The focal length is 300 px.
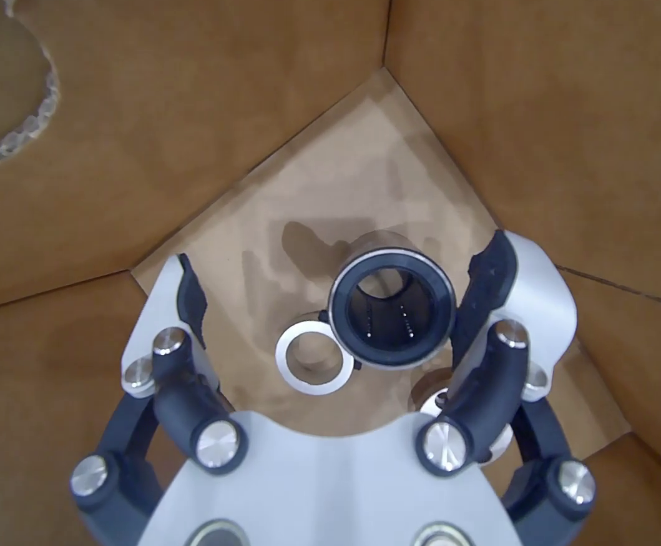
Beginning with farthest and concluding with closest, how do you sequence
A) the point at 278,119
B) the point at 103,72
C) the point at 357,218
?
the point at 357,218
the point at 278,119
the point at 103,72

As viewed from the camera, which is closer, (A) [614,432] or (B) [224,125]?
(B) [224,125]

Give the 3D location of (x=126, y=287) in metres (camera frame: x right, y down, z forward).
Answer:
(-0.137, 0.010, 0.201)

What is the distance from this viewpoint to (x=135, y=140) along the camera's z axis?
0.092 metres

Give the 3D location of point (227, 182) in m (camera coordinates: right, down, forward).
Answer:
(-0.063, -0.054, 0.174)

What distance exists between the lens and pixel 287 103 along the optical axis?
0.129 meters

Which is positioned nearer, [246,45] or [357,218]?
[246,45]

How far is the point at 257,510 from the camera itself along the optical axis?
5.5 cm

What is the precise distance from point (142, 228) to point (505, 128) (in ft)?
0.582

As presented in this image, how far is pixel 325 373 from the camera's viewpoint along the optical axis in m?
0.201

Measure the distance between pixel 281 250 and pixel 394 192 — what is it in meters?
0.079

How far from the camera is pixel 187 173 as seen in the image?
0.133 m

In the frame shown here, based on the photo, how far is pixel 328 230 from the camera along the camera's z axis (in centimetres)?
18.3

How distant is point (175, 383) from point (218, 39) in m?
0.090

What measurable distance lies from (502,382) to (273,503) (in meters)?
0.053

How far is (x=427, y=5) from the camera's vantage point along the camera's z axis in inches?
3.33

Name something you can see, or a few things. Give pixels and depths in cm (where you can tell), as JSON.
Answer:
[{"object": "cardboard box", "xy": [203, 77], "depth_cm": 8.3}, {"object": "metal cylinder", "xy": [391, 318]}, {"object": "flat steel ring", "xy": [316, 355]}]

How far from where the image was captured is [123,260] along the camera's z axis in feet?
0.605
